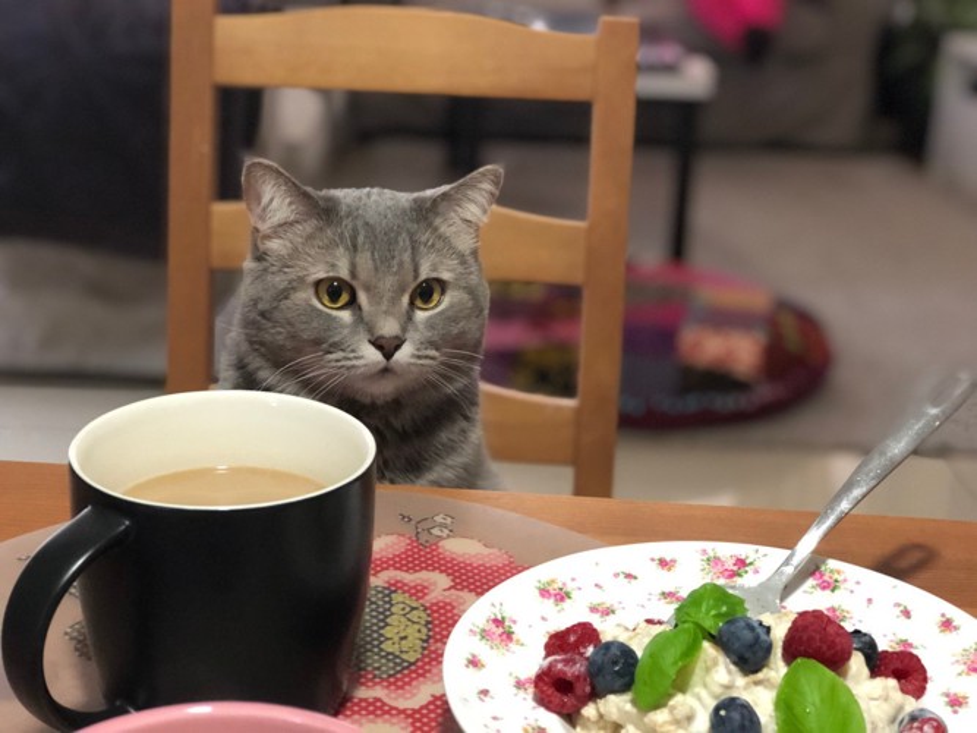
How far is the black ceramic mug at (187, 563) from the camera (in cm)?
44.3
